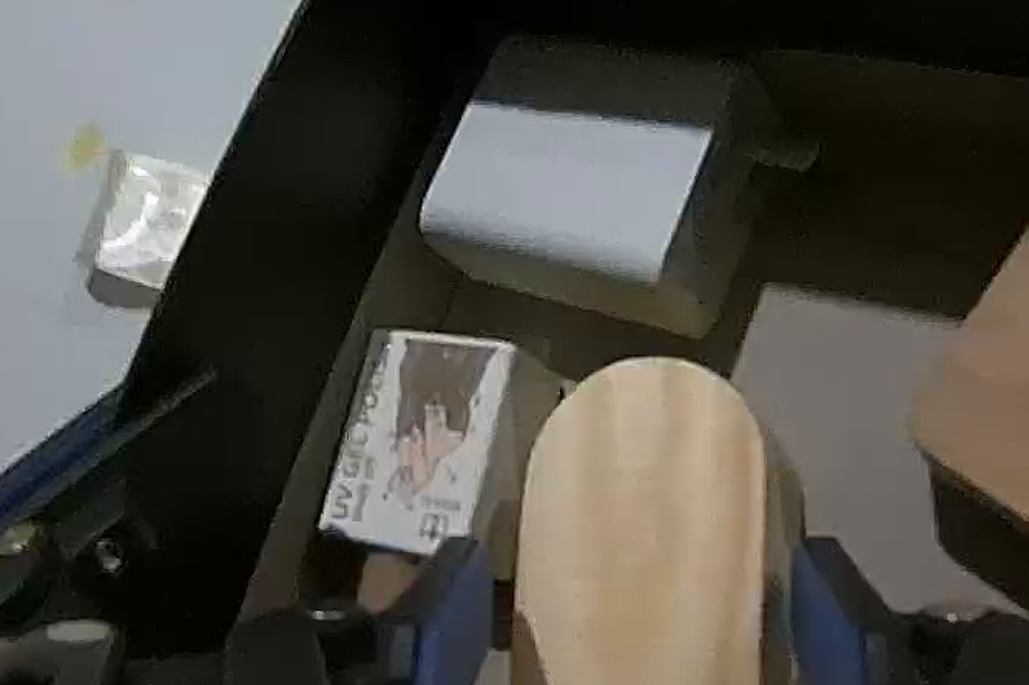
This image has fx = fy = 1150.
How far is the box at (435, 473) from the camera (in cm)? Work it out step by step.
Real span ≈ 3.9 cm
Opposite edges: (412, 555), (474, 337)
Span in the image = √((474 − 412)² + (555 − 337)²) = 227 px
Depth = focal length × real span / span in the image = 1150 × 3.9 / 227 = 19.8 cm
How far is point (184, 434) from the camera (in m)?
0.167
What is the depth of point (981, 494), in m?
0.159
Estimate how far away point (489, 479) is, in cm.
18.3
